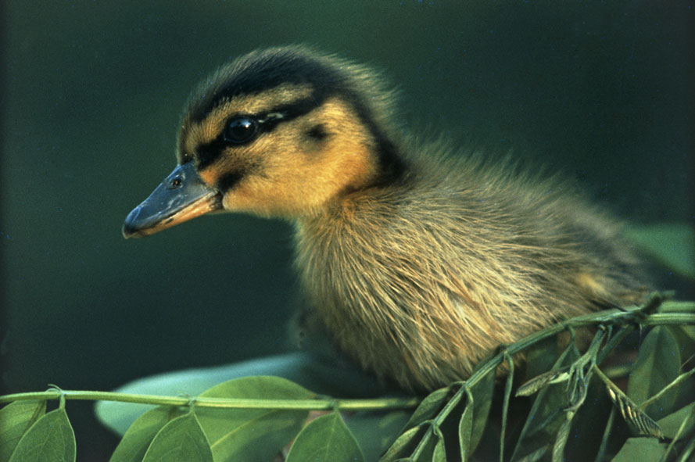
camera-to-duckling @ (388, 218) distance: 19.6 centimetres
